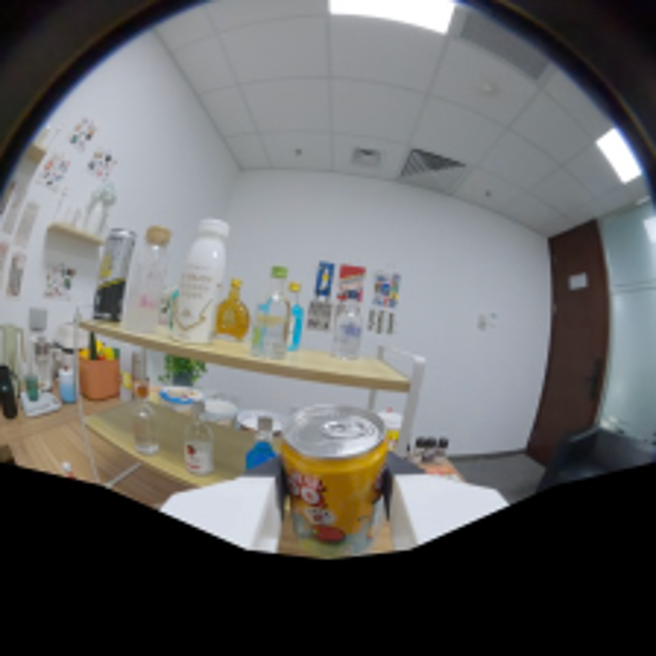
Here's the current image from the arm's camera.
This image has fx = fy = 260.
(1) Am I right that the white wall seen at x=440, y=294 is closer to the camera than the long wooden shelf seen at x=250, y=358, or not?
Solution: nope
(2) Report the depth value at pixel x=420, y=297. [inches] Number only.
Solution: 80.8
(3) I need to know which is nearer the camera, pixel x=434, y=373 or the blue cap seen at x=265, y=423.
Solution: blue cap seen at x=265, y=423
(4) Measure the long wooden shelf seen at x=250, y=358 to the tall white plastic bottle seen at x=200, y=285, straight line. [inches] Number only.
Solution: 4.0
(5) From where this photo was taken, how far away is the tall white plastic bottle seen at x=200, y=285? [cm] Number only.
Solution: 25.3
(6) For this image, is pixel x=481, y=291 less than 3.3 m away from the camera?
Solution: yep
